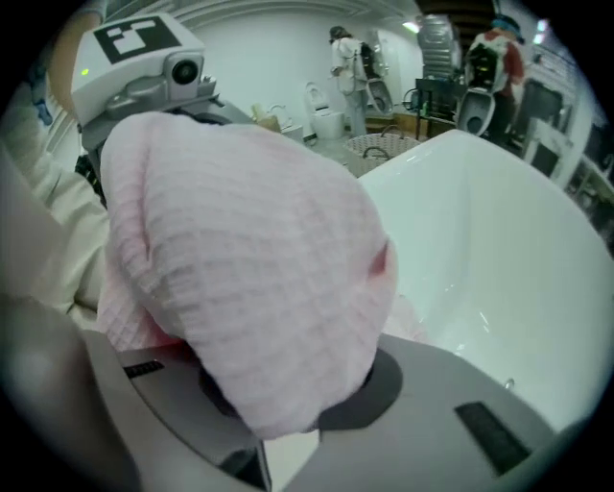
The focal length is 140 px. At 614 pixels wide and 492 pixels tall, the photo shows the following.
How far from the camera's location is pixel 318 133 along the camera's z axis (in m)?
2.20

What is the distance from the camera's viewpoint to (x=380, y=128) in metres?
1.84

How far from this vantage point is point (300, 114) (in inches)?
78.25

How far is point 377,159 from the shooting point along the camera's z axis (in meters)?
0.54

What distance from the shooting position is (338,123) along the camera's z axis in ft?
6.38

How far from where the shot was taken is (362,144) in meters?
0.74
